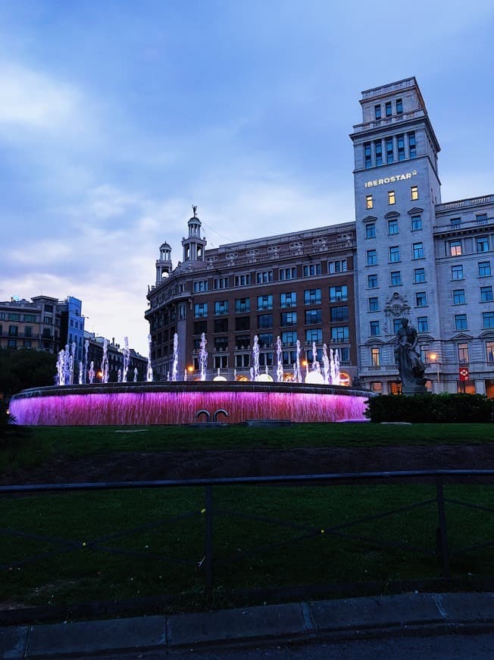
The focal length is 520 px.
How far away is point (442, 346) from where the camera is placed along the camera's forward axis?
6322 cm

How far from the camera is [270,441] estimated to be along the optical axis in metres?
14.0

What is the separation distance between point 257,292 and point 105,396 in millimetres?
55405

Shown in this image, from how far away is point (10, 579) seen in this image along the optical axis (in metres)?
5.41

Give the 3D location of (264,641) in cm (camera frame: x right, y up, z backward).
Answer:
(15, -269, -446)

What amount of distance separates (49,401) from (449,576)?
78.6 feet

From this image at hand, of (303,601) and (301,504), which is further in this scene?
(301,504)

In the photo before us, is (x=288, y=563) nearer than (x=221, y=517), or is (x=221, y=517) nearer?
(x=288, y=563)

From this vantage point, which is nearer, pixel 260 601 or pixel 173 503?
pixel 260 601

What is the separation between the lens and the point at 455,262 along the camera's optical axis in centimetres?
6462

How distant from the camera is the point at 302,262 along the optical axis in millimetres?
76188

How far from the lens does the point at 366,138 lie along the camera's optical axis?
72000mm

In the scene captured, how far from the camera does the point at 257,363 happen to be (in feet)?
236

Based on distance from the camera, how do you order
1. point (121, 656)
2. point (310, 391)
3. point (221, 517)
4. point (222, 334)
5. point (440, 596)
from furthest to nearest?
1. point (222, 334)
2. point (310, 391)
3. point (221, 517)
4. point (440, 596)
5. point (121, 656)

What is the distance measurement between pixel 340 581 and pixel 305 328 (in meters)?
68.9

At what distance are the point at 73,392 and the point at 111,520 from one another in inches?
750

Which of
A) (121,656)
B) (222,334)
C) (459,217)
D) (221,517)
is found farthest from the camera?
(222,334)

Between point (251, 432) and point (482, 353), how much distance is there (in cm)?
5321

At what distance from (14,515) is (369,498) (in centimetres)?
562

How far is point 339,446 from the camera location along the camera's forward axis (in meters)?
13.3

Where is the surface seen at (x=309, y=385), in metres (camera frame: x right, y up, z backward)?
(3.16, -2.78, -26.09)

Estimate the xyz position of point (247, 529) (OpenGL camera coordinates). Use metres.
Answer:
(0.01, -2.70, -6.97)

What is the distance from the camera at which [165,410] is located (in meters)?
24.1
